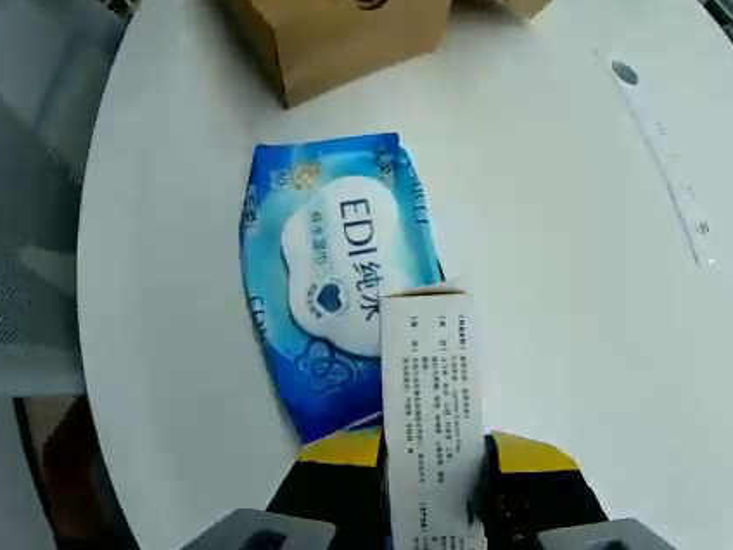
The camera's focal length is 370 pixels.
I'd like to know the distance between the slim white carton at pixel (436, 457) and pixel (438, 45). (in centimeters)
34.8
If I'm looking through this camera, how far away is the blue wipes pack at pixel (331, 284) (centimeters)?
20.7
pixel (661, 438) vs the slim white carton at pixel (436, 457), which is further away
pixel (661, 438)
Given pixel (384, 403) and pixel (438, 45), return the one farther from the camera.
pixel (438, 45)
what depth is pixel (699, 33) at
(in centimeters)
37.7
